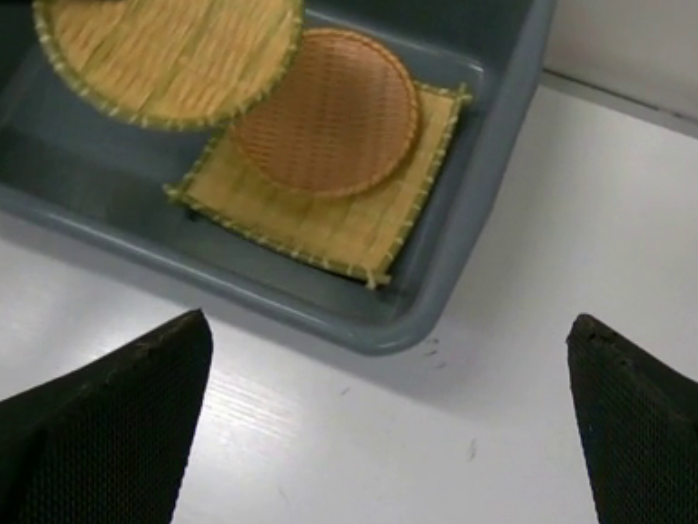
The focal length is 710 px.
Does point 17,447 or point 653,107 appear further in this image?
point 653,107

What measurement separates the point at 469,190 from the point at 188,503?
0.344m

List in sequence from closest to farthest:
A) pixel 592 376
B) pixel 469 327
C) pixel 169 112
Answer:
pixel 592 376, pixel 169 112, pixel 469 327

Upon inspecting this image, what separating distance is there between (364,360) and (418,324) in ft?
0.509

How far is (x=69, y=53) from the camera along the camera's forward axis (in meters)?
0.497

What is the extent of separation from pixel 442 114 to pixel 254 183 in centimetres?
18.9

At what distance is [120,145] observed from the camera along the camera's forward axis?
0.702 meters

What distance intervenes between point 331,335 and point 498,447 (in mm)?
207

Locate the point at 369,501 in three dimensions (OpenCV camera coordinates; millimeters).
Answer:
(18, 197, 593)

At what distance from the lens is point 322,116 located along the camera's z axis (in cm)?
67.4

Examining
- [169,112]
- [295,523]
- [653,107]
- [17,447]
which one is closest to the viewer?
[17,447]

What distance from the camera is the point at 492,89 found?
0.688m

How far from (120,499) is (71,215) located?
45.7cm

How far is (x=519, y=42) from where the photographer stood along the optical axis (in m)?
0.551

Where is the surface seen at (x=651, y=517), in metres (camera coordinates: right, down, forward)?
(0.042, 0.035, 0.095)

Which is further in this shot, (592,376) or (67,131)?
(67,131)

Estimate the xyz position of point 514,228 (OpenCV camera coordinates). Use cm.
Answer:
(15.7, -3.2, 66.3)

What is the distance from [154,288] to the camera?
0.663m

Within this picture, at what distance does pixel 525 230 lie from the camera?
0.662 meters

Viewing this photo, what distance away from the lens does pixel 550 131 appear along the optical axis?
0.693 metres

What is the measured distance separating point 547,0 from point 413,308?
28.2 centimetres

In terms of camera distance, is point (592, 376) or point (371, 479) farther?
point (371, 479)

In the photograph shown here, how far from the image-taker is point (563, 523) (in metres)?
0.578
